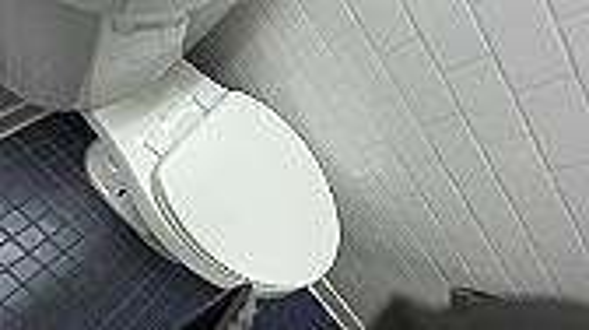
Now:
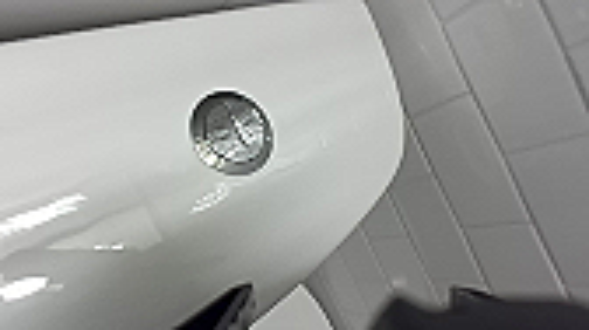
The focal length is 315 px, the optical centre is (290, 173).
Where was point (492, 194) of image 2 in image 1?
[462, 29]
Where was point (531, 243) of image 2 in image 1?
[490, 64]
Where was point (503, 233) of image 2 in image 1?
[470, 61]
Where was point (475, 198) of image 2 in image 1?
[450, 36]
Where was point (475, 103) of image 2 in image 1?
out of view
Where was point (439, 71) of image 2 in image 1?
out of view
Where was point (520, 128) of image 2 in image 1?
out of view
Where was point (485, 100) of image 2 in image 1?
out of view
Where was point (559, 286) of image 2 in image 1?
[509, 93]
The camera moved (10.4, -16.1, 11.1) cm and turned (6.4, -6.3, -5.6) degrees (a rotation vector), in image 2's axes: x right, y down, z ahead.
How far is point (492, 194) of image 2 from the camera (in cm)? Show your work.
Match in image 1: (462, 29)
Lens distortion: small
Corrected for the turn = (462, 29) rotated by (-6.4, 6.3, 5.6) degrees = (514, 80)
Disparity in y = 80 − 194 = -114 px
Pixels from centre = 80 − 173 = -93 px
Depth = (focal length × move down − pixels from centre × move ahead) ÷ disparity = (315 × (-16.1) − (-93) × 11.1) ÷ (-114) = (-5071.5 − (-1032.3)) ÷ (-114) = -4039.2 ÷ (-114) = 35.4 cm
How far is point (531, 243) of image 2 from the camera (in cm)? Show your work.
Match in image 1: (490, 64)
Lens distortion: small
Corrected for the turn = (490, 64) rotated by (-6.4, 6.3, 5.6) degrees = (544, 117)
Disparity in y = 117 − 243 = -126 px
Pixels from centre = 117 − 173 = -56 px
Depth = (focal length × move down − pixels from centre × move ahead) ÷ disparity = (315 × (-16.1) − (-56) × 11.1) ÷ (-126) = (-5071.5 − (-621.6)) ÷ (-126) = -4449.9 ÷ (-126) = 35.3 cm
